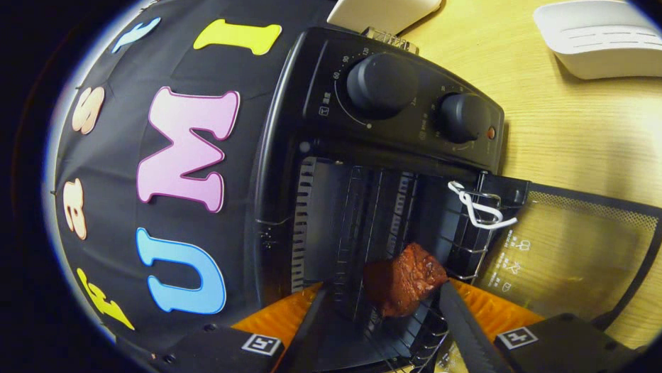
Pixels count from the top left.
> The toaster oven at 374,160 to the spot at pixel 409,30, how far?
[a] 43.5 centimeters [b] 75.1 centimeters
[a]
> Estimate the real-world distance between the spot at pixel 524,224 and the spot at pixel 269,199.
[a] 40.9 centimeters [b] 85.9 centimeters [c] 19.4 centimeters
[c]
> Estimate how far from the lens the toaster oven at 374,160 is.
[a] 19.7 centimeters [b] 11.3 centimeters
[b]
> Could you check which is nearer to the camera, the spot at pixel 524,224 or the spot at pixel 331,57?
[a] the spot at pixel 331,57 [b] the spot at pixel 524,224
[a]
> From where this photo was taken, how far away is the spot at pixel 194,180?
[a] 57.3 centimeters [b] 28.3 centimeters
[a]
> From where the camera stands, is the spot at pixel 238,99 or the spot at pixel 423,92 closer?
[a] the spot at pixel 423,92 [b] the spot at pixel 238,99
[a]
